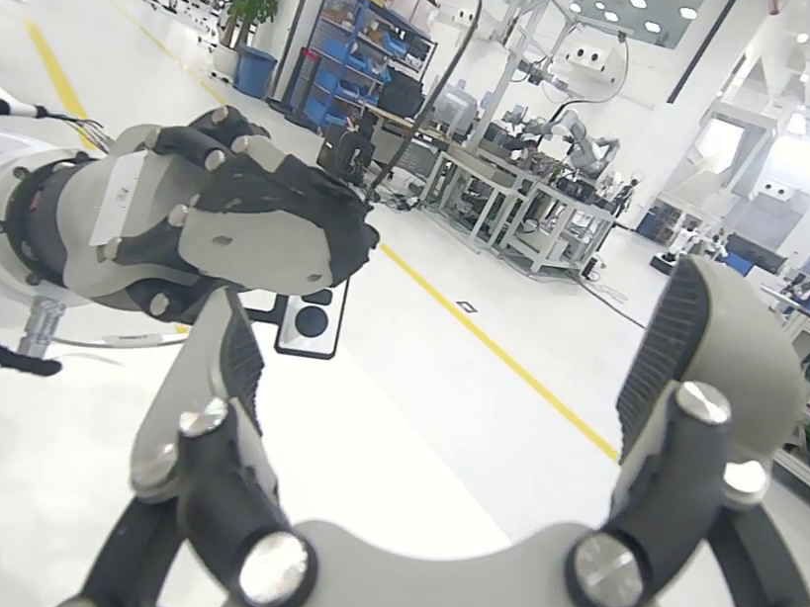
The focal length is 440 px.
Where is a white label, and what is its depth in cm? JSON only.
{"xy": [127, 167], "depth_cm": 17.7}
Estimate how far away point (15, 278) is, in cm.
19.3
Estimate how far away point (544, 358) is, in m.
2.701
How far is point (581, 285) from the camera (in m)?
4.604
